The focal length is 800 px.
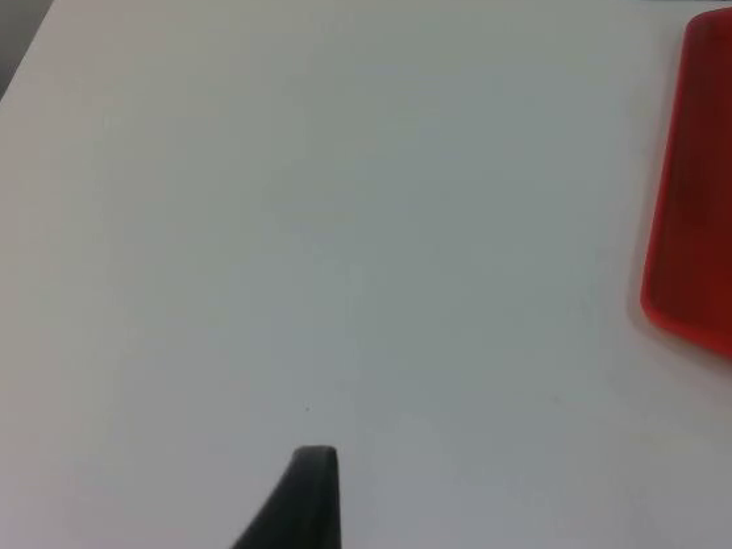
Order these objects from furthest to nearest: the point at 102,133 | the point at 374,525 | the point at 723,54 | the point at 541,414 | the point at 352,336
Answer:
the point at 723,54
the point at 102,133
the point at 352,336
the point at 541,414
the point at 374,525

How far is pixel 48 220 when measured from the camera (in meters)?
0.54

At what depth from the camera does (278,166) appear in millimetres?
576

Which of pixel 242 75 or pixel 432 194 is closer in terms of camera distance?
pixel 432 194

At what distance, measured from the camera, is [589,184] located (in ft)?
1.84

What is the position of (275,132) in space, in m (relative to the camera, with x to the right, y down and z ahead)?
(-0.067, -0.106, 0.601)

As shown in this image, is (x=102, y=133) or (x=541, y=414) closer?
(x=541, y=414)

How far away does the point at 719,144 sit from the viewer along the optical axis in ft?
1.93

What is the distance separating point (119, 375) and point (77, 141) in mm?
216

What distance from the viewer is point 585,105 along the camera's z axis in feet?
2.03

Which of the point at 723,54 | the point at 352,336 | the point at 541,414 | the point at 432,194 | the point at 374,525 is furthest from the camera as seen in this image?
the point at 723,54

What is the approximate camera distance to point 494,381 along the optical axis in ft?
1.50

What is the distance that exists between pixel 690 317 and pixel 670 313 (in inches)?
0.63

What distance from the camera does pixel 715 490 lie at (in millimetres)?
414

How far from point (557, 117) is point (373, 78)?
147mm

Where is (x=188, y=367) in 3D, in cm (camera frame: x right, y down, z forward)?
(-10.2, 5.4, 46.5)

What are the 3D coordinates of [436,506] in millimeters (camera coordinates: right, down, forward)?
(36, 117, 409)

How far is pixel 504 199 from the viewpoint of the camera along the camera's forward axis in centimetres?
55.2

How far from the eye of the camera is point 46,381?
459 mm

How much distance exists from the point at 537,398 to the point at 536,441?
27mm

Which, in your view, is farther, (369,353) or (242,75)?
(242,75)

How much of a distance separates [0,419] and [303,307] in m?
0.18

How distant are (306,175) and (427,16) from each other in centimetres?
22.2
